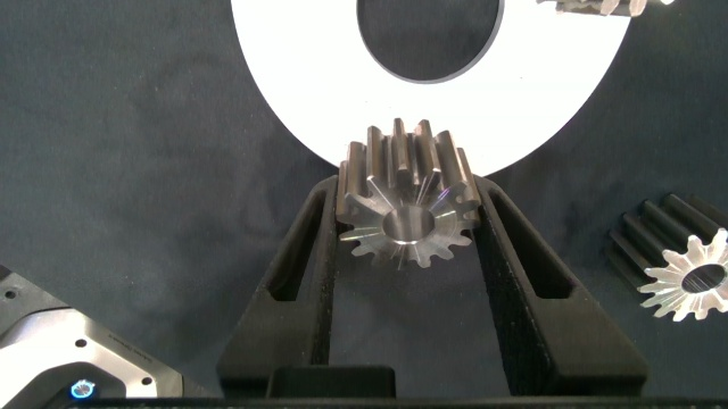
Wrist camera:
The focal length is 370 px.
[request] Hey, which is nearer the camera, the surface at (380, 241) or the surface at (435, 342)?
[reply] the surface at (380, 241)
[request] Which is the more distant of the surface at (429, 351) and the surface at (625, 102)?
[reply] the surface at (429, 351)
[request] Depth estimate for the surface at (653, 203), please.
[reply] 16.1 cm
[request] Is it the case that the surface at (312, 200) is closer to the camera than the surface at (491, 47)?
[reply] yes
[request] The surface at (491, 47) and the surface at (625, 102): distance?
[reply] 6.0 cm
